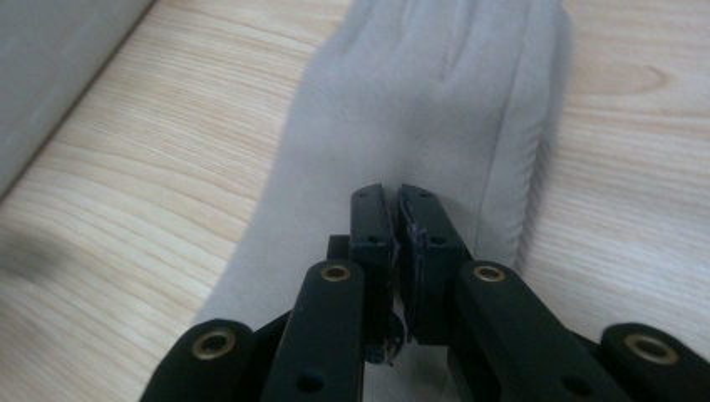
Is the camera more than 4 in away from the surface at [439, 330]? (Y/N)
N
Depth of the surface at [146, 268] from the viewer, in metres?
about 0.151 m
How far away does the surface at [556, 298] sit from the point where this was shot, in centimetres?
about 11.2 cm
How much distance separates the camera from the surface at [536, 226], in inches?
about 4.7 in
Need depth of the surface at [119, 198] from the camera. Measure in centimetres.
about 16.9 cm
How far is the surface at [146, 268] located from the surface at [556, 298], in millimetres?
about 155 mm
